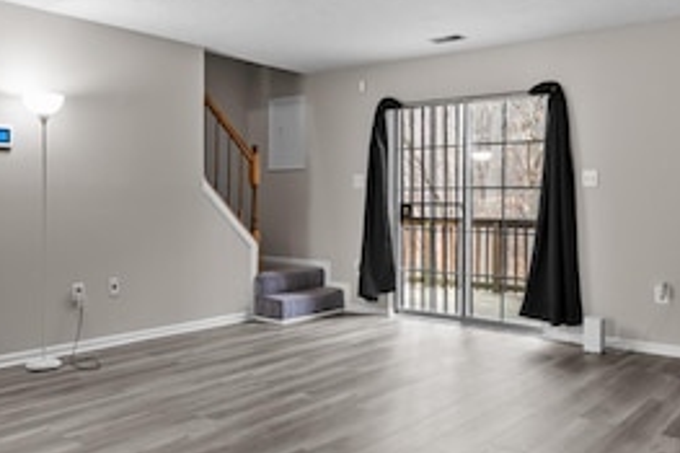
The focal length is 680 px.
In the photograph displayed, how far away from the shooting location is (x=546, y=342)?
589cm

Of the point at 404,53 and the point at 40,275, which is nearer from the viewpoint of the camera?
the point at 40,275

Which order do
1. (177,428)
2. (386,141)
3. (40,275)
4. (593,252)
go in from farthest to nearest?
(386,141) → (593,252) → (40,275) → (177,428)

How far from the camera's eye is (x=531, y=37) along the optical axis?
591 cm

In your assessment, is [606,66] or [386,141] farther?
[386,141]

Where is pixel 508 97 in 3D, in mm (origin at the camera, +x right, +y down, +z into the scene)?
(1486, -1174, 6184)

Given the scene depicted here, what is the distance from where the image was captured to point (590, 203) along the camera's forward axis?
19.2 feet

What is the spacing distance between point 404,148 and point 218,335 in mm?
2701

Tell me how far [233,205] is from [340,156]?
1343mm

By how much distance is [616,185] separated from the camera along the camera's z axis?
569 centimetres

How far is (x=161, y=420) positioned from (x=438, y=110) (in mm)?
4317

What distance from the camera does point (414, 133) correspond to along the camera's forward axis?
7.00 metres

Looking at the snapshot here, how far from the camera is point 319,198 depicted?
7.58m

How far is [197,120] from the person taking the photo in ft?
20.2

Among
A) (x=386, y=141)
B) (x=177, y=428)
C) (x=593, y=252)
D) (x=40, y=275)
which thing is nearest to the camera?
(x=177, y=428)

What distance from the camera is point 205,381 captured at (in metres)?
4.42

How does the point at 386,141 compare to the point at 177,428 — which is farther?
the point at 386,141

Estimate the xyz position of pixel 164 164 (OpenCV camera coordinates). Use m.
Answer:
(-1.56, -0.55, 5.85)

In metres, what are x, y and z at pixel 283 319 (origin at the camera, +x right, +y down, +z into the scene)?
(-0.58, 0.89, 6.64)

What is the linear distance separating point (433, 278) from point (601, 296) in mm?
1726

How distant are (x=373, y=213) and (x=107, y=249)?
2764 millimetres

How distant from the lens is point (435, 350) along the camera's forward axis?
218 inches

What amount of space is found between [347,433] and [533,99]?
12.7 feet
